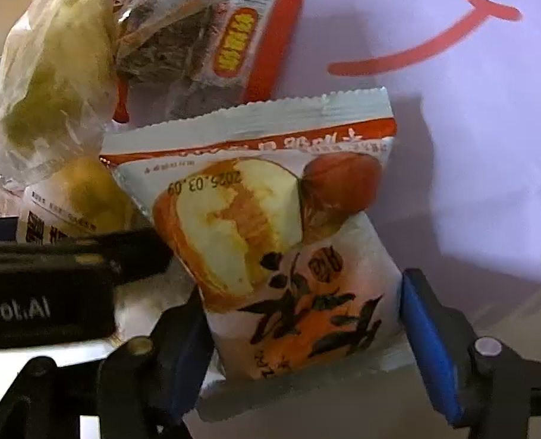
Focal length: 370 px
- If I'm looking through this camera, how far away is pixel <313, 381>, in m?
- 0.108 metres
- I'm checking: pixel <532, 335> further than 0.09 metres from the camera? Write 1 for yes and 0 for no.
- 1
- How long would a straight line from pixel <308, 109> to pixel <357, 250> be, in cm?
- 4.1 centimetres
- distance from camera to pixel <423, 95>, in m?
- 0.130 metres
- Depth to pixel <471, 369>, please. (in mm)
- 68 millimetres
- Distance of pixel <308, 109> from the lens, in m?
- 0.094 metres
